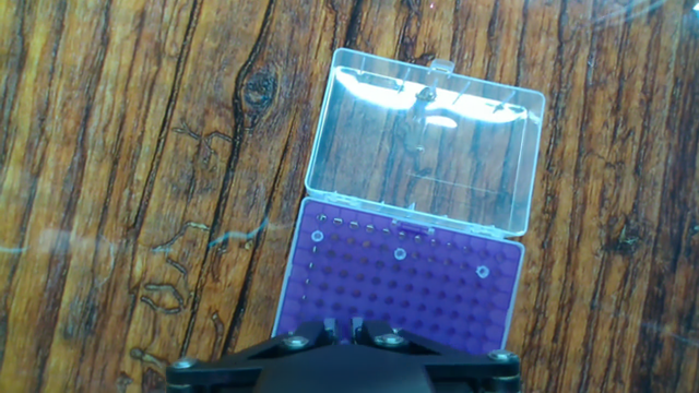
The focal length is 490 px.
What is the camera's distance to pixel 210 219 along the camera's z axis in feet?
0.983

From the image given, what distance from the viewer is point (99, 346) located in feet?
0.973

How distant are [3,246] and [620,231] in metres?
0.375

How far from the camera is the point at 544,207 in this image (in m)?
0.309

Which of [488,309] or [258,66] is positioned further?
[258,66]

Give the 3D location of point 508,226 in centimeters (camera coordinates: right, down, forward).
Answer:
(9.7, 2.1, 30.7)

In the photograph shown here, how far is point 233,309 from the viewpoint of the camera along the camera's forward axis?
11.83 inches

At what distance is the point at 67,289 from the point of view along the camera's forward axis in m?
0.295

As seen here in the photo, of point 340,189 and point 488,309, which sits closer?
point 488,309

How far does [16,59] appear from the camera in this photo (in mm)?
292

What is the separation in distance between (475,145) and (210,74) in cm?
16.7

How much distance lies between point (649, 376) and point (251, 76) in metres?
0.311

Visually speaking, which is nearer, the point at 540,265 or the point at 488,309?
the point at 488,309

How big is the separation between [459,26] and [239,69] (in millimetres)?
137

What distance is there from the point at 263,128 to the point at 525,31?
0.566 ft

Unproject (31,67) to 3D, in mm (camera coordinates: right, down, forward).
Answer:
(-190, -74, 293)

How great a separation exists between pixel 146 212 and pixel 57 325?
85mm

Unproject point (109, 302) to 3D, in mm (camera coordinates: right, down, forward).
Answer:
(-145, 66, 297)

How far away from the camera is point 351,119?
0.988 feet

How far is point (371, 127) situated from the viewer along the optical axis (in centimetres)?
30.2

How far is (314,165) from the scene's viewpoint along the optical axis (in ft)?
0.987
